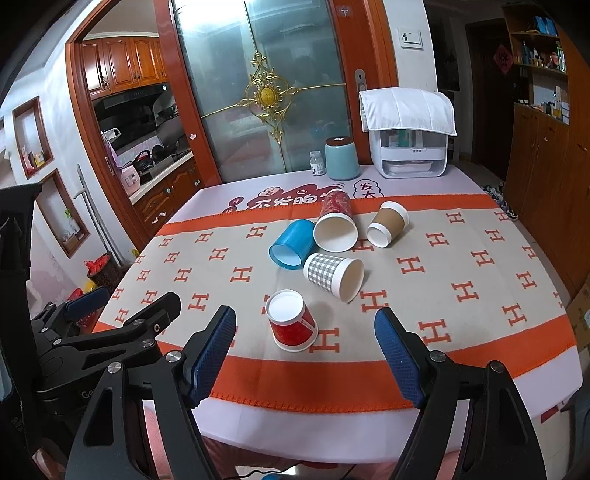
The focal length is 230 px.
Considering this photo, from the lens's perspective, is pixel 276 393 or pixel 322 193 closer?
pixel 276 393

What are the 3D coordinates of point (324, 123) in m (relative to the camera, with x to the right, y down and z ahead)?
(0.080, -0.524, 0.809)

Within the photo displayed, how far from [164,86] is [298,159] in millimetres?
2201

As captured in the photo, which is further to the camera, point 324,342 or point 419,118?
point 419,118

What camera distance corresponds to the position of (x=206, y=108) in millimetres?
779

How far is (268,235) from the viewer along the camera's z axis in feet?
1.93

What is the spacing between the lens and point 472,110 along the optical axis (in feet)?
6.68

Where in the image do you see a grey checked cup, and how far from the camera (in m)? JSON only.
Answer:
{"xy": [334, 276], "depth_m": 0.359}

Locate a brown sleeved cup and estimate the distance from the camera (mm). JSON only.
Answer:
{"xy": [387, 223], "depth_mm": 447}

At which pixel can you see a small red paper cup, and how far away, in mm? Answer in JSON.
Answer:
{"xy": [291, 320], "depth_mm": 295}

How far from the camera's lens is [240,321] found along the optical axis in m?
0.40

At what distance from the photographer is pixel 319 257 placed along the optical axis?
403mm

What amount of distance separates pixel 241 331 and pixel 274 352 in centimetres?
7.9

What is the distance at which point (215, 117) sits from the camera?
31.86 inches

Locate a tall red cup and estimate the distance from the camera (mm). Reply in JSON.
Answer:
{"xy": [336, 223], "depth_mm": 464}

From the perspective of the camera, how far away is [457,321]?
1.009 ft

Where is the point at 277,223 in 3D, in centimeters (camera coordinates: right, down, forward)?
(-7.6, -8.1, 62.3)

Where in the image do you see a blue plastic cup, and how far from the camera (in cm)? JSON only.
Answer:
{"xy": [292, 243], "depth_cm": 45.2}

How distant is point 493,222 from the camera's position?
46.1 cm

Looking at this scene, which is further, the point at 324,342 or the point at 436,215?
the point at 436,215

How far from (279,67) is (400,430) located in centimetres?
107.7

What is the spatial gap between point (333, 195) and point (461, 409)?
512mm
